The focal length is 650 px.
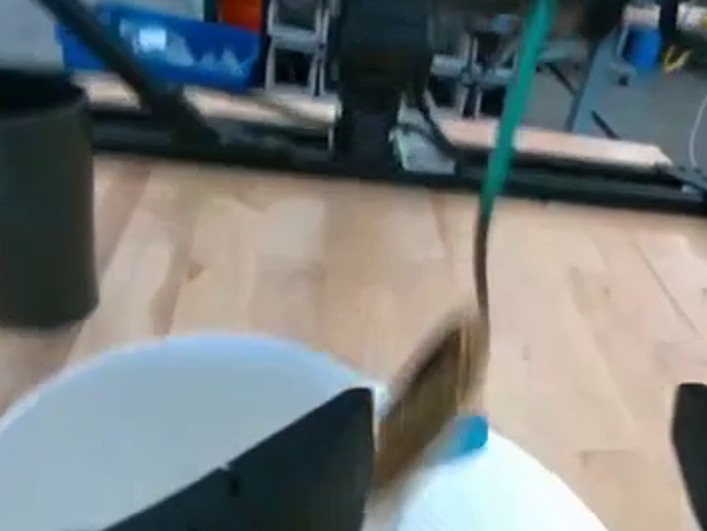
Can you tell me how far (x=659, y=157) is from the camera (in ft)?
2.318

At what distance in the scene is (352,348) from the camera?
40.7 centimetres

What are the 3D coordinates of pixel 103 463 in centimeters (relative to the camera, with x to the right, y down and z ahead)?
(-10.2, 8.2, 28.2)

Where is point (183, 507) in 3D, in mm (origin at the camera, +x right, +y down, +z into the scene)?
(-17, 24, 67)

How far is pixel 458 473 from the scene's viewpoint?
0.329 meters

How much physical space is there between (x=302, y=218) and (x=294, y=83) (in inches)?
76.78

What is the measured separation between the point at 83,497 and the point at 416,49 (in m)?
0.409

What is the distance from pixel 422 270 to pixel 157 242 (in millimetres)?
188

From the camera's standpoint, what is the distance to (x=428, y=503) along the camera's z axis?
31.2 cm

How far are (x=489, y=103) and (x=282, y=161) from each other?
1744 millimetres

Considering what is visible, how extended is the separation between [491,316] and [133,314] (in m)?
0.230

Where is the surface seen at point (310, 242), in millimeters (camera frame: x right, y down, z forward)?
(-30, -17, 504)

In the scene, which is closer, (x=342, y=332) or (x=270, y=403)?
(x=270, y=403)

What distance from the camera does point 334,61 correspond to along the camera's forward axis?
0.564 meters

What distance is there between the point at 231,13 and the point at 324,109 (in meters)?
2.079

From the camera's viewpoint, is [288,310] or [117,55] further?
[117,55]

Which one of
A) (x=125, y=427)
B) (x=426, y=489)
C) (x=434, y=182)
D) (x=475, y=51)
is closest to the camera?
(x=125, y=427)

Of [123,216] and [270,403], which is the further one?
[123,216]

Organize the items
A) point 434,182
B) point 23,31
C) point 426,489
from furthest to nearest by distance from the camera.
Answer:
point 23,31 > point 434,182 > point 426,489

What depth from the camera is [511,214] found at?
22.81 inches

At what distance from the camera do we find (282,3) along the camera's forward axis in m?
2.213

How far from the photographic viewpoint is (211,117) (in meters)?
0.601

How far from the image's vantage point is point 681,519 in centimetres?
31.5
